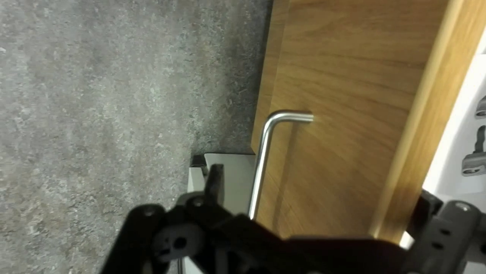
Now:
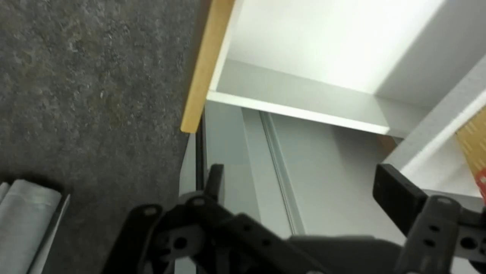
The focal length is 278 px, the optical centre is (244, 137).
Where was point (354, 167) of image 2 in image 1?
out of view
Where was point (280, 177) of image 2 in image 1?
out of view
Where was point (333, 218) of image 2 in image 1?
out of view
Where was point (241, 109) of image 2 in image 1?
out of view
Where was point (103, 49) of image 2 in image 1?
[69, 225]
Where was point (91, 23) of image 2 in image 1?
[54, 202]
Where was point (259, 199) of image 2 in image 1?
out of view
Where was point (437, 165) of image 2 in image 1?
out of view
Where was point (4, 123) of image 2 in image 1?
out of view
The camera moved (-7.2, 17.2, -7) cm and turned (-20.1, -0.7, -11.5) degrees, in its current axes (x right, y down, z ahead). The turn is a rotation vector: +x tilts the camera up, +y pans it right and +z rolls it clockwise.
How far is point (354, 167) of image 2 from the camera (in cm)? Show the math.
Same point in image 1: out of view, so can't triangulate
Estimated depth ≈ 50.1 cm
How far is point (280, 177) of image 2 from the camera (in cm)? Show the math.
Same point in image 1: out of view, so can't triangulate
Estimated depth ≈ 43.4 cm
